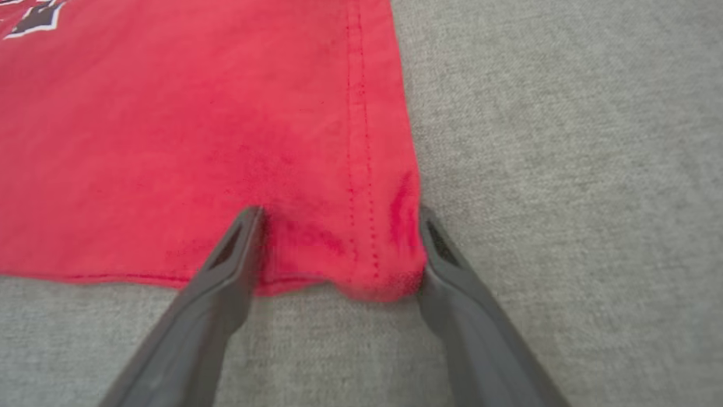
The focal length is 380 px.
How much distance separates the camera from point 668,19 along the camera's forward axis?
0.11 meters

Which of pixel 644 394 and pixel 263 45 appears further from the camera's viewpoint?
pixel 263 45

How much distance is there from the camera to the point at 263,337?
0.09m

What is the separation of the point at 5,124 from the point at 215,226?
0.12 metres

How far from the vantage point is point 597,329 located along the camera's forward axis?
0.07 m

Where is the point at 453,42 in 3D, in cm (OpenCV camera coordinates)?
(3.0, -5.3, 12.9)

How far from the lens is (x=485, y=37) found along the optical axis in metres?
0.13

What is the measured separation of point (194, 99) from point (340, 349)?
10.1 cm

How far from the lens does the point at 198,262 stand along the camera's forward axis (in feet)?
0.34

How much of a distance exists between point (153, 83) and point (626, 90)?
15.3 centimetres

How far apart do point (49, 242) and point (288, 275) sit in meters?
0.08

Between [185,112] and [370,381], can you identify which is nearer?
[370,381]

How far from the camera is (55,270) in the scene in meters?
0.11

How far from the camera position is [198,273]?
8.4 centimetres

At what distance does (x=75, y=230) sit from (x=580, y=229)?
14.1cm

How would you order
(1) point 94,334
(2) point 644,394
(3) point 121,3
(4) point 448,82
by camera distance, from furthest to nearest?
(3) point 121,3 > (4) point 448,82 > (1) point 94,334 > (2) point 644,394

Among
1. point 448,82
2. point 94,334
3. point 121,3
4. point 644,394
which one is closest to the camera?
point 644,394

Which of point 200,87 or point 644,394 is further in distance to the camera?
point 200,87

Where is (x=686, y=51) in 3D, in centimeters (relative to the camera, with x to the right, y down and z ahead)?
(8.8, -4.1, 10.4)

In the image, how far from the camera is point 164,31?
152mm

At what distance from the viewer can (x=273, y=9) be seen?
14.8cm

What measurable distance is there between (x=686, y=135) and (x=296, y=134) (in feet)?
0.33

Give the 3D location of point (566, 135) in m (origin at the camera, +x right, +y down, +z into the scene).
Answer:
(0.052, -0.017, 0.098)
